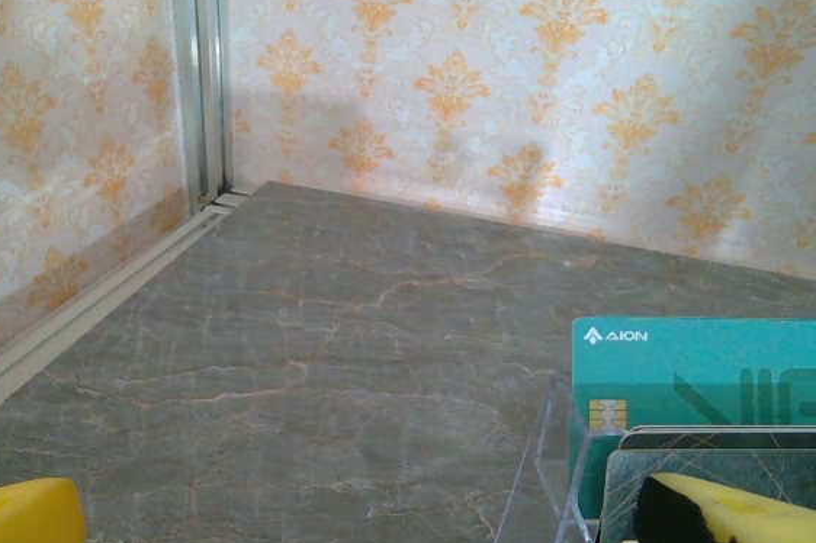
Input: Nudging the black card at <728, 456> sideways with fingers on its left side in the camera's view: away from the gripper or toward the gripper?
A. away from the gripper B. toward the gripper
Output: A
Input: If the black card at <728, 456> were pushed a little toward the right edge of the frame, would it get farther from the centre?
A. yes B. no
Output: A
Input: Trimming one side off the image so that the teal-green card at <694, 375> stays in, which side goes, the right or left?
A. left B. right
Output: A
